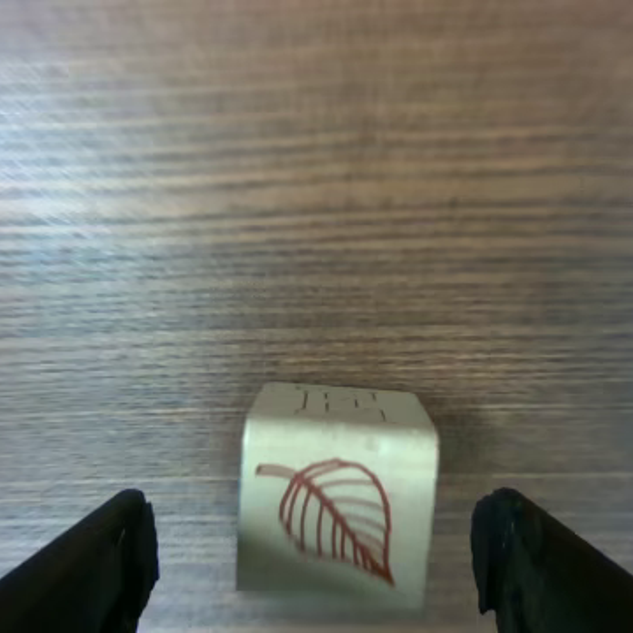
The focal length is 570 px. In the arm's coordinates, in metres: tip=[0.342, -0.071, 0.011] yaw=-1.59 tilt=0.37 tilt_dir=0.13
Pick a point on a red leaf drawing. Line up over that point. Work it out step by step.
Red leaf drawing: pixel (340, 526)
Where the gripper would land: (316, 519)
Gap right in the picture: about 0.004 m
Gap up in the picture: about 0.002 m
Picture right, in the arm's axes = (cos(yaw), sin(yaw)) = (cos(-1.59), sin(-1.59)) = (-0.019, -1.000)
Picture up, in the arm's axes = (-sin(yaw), cos(yaw)) = (1.000, -0.019)
Move = gap right * picture right + gap up * picture up = 0.004 * (-0.019, -1.000) + 0.002 * (1.000, -0.019) = (0.002, -0.004) m
Target = tip + move = (0.342, -0.071) + (0.002, -0.004) = (0.344, -0.075) m
Distance to move = sqrt(0.002^2 + (-0.004)^2) = 0.004 m
Already lined up (within 0.02 m)? 0.004 < 0.02, so yes
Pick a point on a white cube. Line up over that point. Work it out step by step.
White cube: pixel (340, 472)
Where the gripper would land: (316, 519)
Gap right in the picture: about 0.004 m
Gap up in the picture: about 0.011 m
Picture right, in the arm's axes = (cos(yaw), sin(yaw)) = (cos(-1.59), sin(-1.59)) = (-0.019, -1.000)
Picture up, in the arm's axes = (-sin(yaw), cos(yaw)) = (1.000, -0.019)
Move = gap right * picture right + gap up * picture up = 0.004 * (-0.019, -1.000) + 0.011 * (1.000, -0.019) = (0.011, -0.004) m
Target = tip + move = (0.342, -0.071) + (0.011, -0.004) = (0.353, -0.075) m
Distance to move = sqrt(0.011^2 + (-0.004)^2) = 0.012 m
Already lined up (within 0.02 m)? 0.012 < 0.02, so yes
